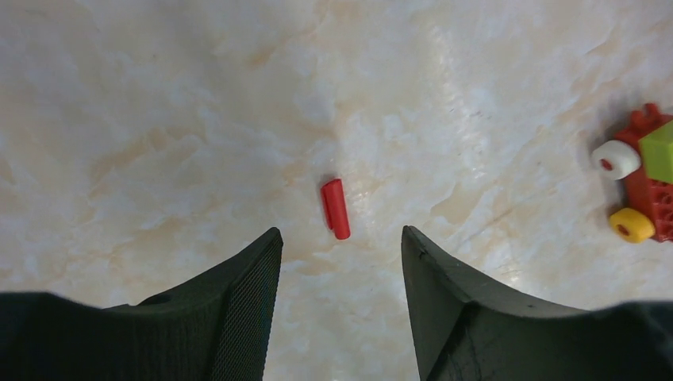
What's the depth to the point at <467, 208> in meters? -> Around 0.255 m.
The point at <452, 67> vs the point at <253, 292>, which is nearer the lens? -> The point at <253, 292>.
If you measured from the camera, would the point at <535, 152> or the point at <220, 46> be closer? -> The point at <220, 46>.
